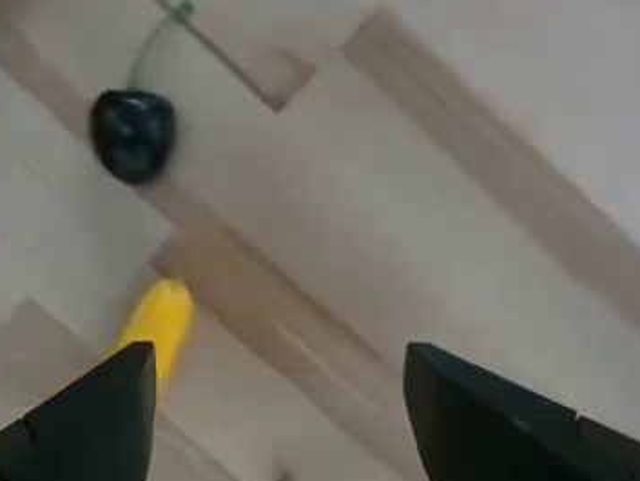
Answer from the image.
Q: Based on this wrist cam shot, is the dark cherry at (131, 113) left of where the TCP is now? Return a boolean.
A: true
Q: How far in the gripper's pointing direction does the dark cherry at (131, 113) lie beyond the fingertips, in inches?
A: Around 2.3 inches to go.
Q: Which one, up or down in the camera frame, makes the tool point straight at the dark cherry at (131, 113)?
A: Up.
